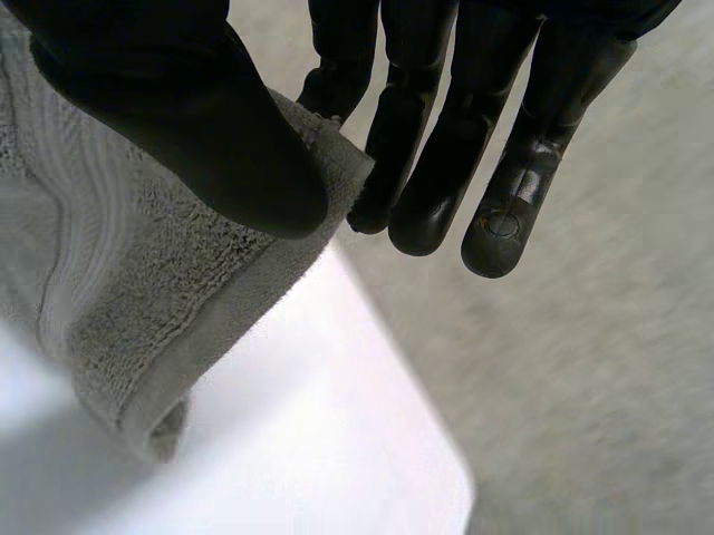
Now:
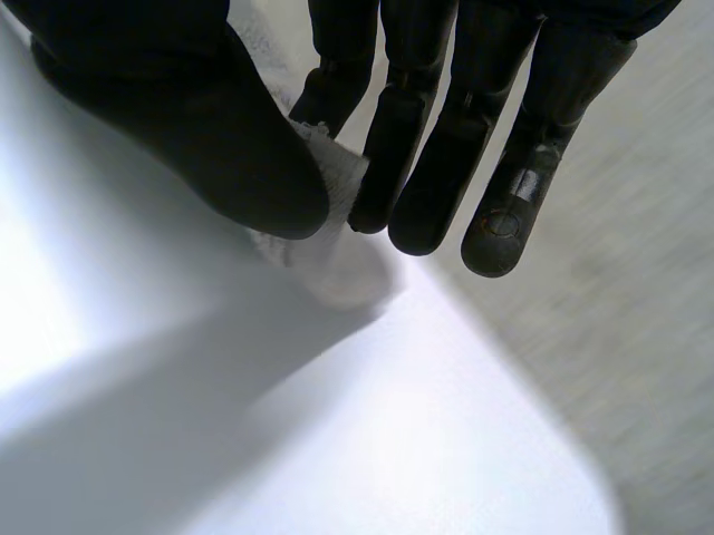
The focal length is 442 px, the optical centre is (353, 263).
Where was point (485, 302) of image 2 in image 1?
[401, 327]
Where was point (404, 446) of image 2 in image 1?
[296, 435]
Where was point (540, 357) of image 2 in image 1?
[437, 376]
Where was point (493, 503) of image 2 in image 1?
[360, 482]
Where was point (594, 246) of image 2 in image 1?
[485, 297]
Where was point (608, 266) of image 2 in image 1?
[494, 314]
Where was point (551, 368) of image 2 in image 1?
[444, 386]
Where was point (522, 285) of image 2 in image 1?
[430, 318]
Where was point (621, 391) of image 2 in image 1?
[493, 411]
